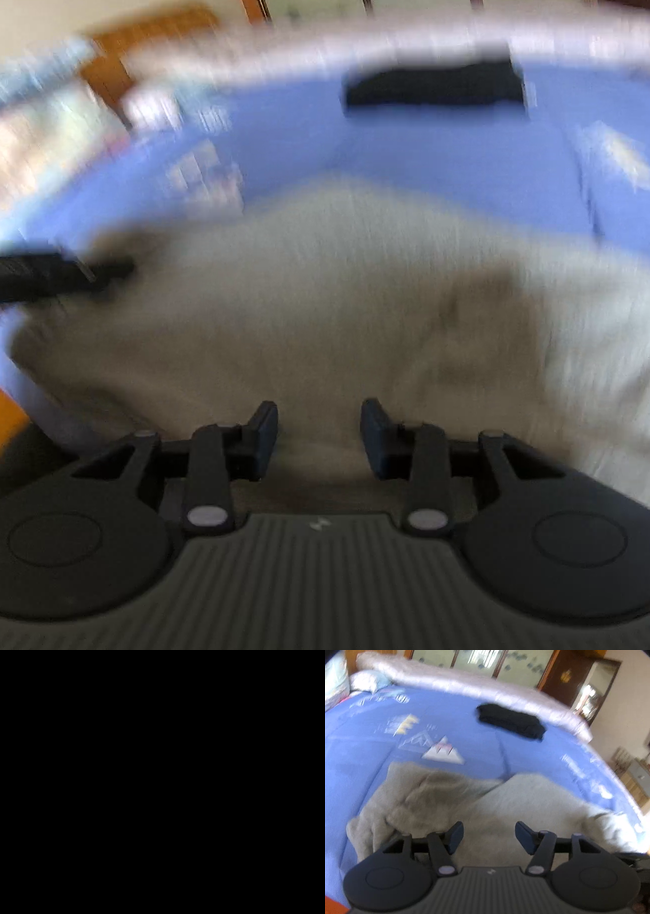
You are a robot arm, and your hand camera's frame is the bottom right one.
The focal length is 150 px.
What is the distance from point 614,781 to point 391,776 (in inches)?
35.55

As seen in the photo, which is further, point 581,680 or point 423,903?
point 581,680

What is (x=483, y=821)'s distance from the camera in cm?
18.4

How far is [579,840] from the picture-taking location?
0.269ft

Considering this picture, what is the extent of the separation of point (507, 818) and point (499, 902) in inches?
6.30

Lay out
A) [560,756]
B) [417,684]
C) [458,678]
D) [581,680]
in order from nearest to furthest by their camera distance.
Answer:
[560,756], [417,684], [458,678], [581,680]

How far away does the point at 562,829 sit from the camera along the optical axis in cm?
22.5

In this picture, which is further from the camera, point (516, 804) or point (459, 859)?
point (516, 804)

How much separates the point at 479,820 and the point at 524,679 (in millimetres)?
2298

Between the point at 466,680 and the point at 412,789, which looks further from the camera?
the point at 466,680

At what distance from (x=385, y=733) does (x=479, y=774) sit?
9.79 inches

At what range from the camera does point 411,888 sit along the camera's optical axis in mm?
45

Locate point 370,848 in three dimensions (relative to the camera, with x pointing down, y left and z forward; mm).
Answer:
(53, 112, 98)

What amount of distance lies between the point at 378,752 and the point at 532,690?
1.517 meters

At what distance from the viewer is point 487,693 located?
0.724 metres

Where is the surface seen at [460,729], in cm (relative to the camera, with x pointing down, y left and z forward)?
(-17.3, 8.6, 39.6)

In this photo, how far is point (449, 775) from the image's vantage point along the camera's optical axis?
19.0 cm

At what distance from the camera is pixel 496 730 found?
1.524 feet

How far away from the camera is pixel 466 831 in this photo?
6.67 inches

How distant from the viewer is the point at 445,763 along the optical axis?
0.887 ft

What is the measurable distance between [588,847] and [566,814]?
193mm

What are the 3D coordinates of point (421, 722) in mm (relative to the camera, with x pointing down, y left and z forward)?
(-188, 194, 357)

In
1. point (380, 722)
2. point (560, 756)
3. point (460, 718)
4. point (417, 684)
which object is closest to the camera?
point (380, 722)
